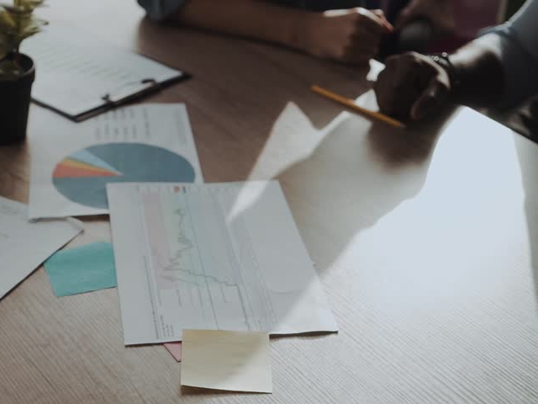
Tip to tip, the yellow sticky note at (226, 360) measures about 3 inches.
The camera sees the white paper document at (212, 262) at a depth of 36 inches.
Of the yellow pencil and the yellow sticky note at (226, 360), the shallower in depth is the yellow sticky note.
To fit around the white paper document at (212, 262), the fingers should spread 8 inches.
